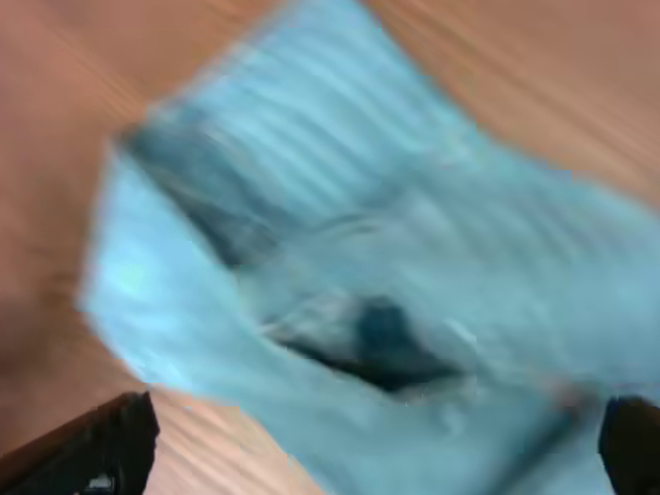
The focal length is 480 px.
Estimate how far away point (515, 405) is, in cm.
36.5
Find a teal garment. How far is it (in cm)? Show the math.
Location: (317, 200)
Opposite edges: (293, 454), (504, 146)
Span in the image = sqrt((504 - 293)^2 + (454 - 146)^2) = 373 px
Actual span ≈ 30.2 cm
Distance = focal length * actual span / span in the image = 480 * 30.2 / 373 = 38.9 cm
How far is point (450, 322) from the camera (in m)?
0.38
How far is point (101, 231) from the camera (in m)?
0.44
